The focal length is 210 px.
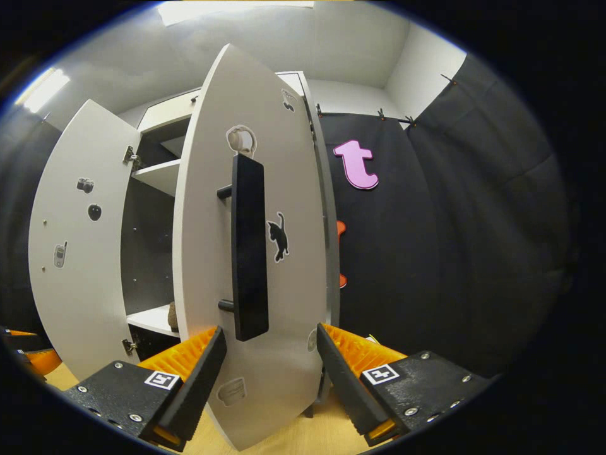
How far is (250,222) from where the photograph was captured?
0.146 meters

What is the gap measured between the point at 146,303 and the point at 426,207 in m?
1.134

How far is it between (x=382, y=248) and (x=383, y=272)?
0.106m

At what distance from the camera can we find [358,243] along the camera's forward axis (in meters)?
0.794

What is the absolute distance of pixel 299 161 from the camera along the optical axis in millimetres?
289

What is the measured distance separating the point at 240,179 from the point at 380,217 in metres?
0.764

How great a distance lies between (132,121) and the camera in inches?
49.53

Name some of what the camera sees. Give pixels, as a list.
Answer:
- upright black handle (247,246)

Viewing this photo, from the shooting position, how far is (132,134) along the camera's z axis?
1.165 feet

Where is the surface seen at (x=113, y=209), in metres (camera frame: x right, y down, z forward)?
(-0.445, -0.055, 0.321)

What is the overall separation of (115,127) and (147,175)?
20.0 cm

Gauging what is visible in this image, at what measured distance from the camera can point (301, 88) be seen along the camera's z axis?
40.8cm

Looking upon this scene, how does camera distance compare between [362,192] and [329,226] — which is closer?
[329,226]

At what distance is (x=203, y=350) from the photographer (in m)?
0.093

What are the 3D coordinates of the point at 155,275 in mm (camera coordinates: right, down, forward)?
(-457, 173, 494)

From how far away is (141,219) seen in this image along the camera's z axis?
0.442m

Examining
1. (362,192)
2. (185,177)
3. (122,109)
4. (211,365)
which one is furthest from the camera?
(122,109)

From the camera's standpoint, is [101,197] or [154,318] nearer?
[101,197]
